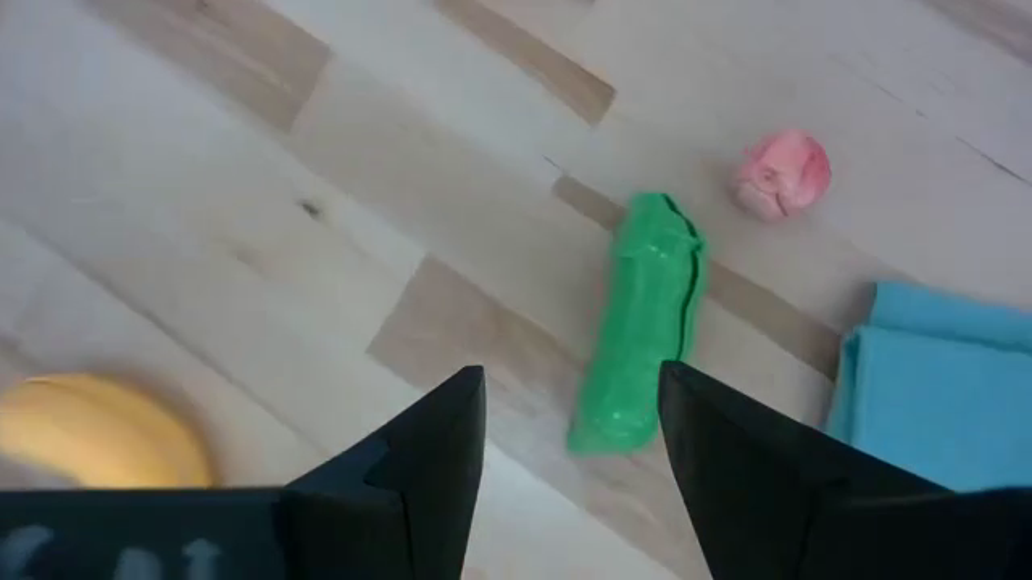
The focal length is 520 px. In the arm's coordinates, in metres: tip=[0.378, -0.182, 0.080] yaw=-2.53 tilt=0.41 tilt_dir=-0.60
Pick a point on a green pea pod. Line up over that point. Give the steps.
Green pea pod: pixel (657, 279)
Going straight down, the gripper lands at: (584, 355)
Gap right in the picture ~ 0.023 m
Gap up in the picture ~ 0.026 m
Picture right, in the arm's axes = (cos(yaw), sin(yaw)) = (cos(-2.53), sin(-2.53)) = (-0.819, -0.574)
Picture up, in the arm's axes = (-sin(yaw), cos(yaw)) = (0.574, -0.819)
Move = gap right * picture right + gap up * picture up = 0.023 * (-0.819, -0.574) + 0.026 * (0.574, -0.819) = (-0.004, -0.034) m
Target = tip + move = (0.378, -0.182) + (-0.004, -0.034) = (0.374, -0.216) m
Length of the move = sqrt((-0.004)**2 + (-0.034)**2) = 0.034 m
Lined up to begin with (within 0.02 m)? 0.034 >= 0.02, so no
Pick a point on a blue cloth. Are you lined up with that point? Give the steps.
Blue cloth: pixel (932, 393)
Going straight down, the gripper lands at: (584, 355)
Gap right in the picture ~ 0.108 m
Gap up in the picture ~ -0.010 m
Picture right, in the arm's axes = (cos(yaw), sin(yaw)) = (cos(-2.53), sin(-2.53)) = (-0.819, -0.574)
Picture up, in the arm's axes = (-sin(yaw), cos(yaw)) = (0.574, -0.819)
Move = gap right * picture right + gap up * picture up = 0.108 * (-0.819, -0.574) + (-0.010) * (0.574, -0.819) = (-0.094, -0.054) m
Target = tip + move = (0.378, -0.182) + (-0.094, -0.054) = (0.284, -0.236) m
Length of the move = sqrt((-0.094)**2 + (-0.054)**2) = 0.108 m
Lined up (within 0.02 m)? 0.108 >= 0.02, so no
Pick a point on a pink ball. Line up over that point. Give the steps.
Pink ball: pixel (782, 179)
Going straight down, the gripper lands at: (584, 355)
Gap right in the picture ~ 0.061 m
Gap up in the picture ~ 0.056 m
Picture right, in the arm's axes = (cos(yaw), sin(yaw)) = (cos(-2.53), sin(-2.53)) = (-0.819, -0.574)
Picture up, in the arm's axes = (-sin(yaw), cos(yaw)) = (0.574, -0.819)
Move = gap right * picture right + gap up * picture up = 0.061 * (-0.819, -0.574) + 0.056 * (0.574, -0.819) = (-0.018, -0.081) m
Target = tip + move = (0.378, -0.182) + (-0.018, -0.081) = (0.360, -0.263) m
Length of the move = sqrt((-0.018)**2 + (-0.081)**2) = 0.083 m
Lined up to begin with (within 0.02 m)? 0.083 >= 0.02, so no
